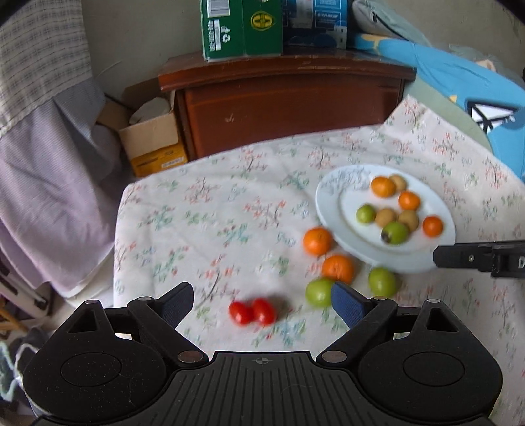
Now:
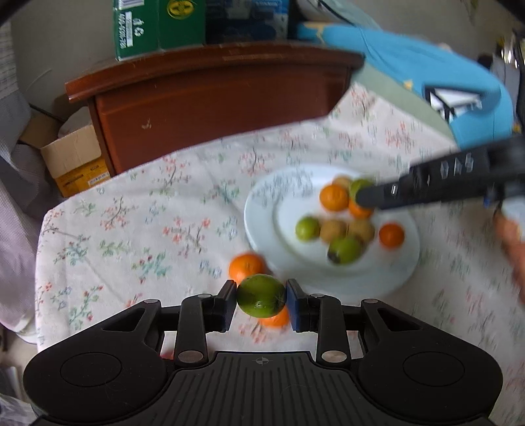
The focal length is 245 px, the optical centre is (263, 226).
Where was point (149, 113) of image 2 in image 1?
[232, 109]
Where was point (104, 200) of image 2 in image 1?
[187, 179]
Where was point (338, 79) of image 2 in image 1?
[392, 90]
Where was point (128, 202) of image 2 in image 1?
[211, 182]
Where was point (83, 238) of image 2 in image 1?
[167, 208]
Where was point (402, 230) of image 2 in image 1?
[442, 223]
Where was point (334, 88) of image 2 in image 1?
[389, 98]
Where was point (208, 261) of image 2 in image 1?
[284, 233]
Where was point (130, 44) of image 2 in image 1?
[218, 48]
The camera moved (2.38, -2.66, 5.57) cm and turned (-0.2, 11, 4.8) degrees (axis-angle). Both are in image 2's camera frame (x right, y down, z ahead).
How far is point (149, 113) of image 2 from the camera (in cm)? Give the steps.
In image 1: (232, 109)
Lens distortion: too large to triangulate
Depth ≈ 28.0 cm
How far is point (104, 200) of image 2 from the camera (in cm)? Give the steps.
In image 1: (187, 179)
Lens distortion: too large to triangulate
Depth ≈ 28.3 cm
